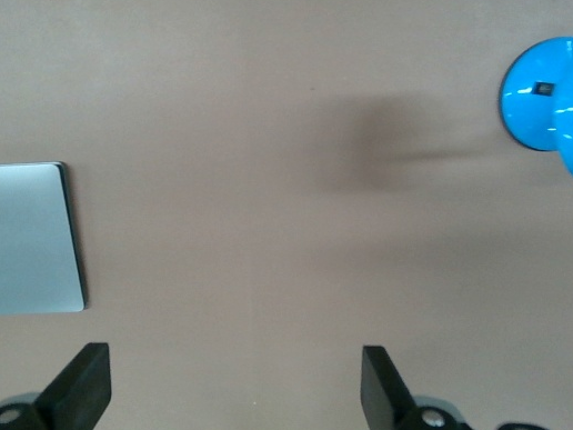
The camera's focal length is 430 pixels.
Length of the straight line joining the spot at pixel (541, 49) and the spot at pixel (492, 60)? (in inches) Around 2.2 in.
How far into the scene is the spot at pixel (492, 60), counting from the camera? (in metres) Close to 0.545 m.
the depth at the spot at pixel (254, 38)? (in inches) About 20.6 in from the camera.
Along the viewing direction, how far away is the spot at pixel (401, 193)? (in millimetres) Around 585 mm.
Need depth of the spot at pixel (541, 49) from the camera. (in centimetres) I'd estimate 53.4 cm.
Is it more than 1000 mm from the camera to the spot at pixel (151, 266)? no
